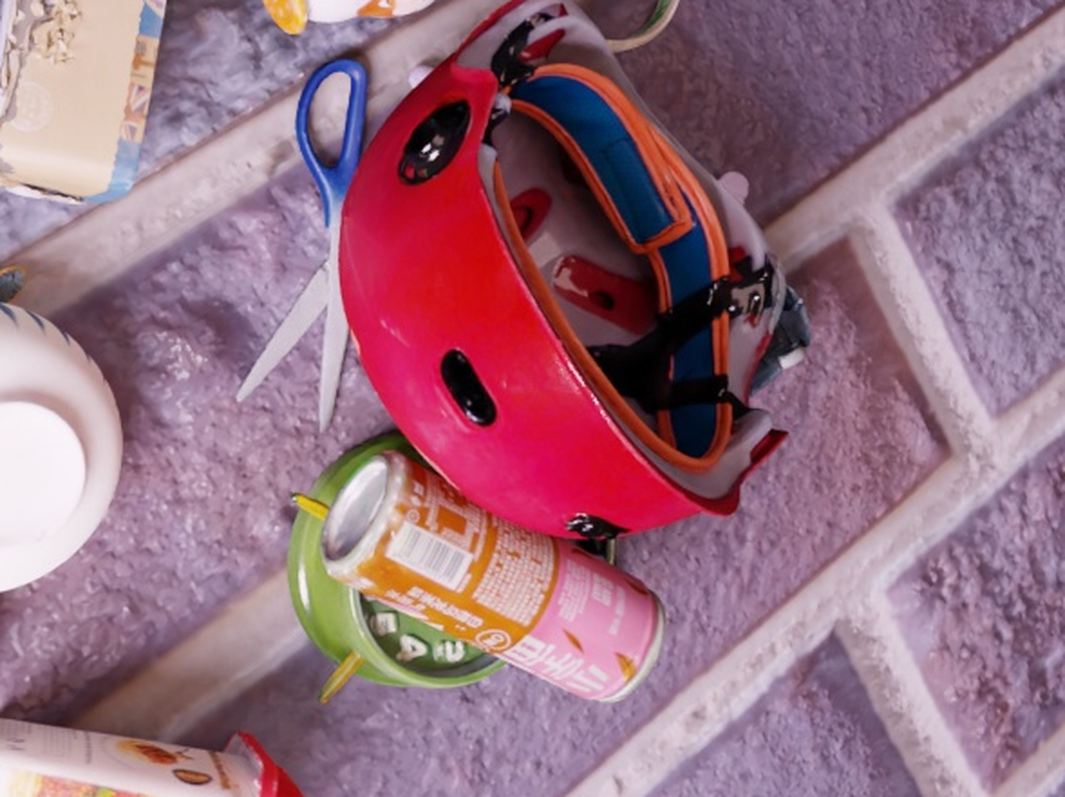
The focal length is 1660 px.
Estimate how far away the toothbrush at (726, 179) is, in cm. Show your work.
Edges: (412, 69), (748, 190)
Actual size parallel to the image plane: about 17.4 cm
Size in pixels = sqrt((748 - 412)^2 + (190 - 69)^2) = 357 px
Distance = focal length * actual size / size in pixels = 1660 * 17.4 / 357 = 80.9 cm
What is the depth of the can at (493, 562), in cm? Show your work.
Edges: (334, 499), (651, 669)
Actual size parallel to the image plane: about 15.2 cm
Size in pixels = sqrt((651 - 334)^2 + (669 - 499)^2) = 360 px
Distance = focal length * actual size / size in pixels = 1660 * 15.2 / 360 = 70.1 cm
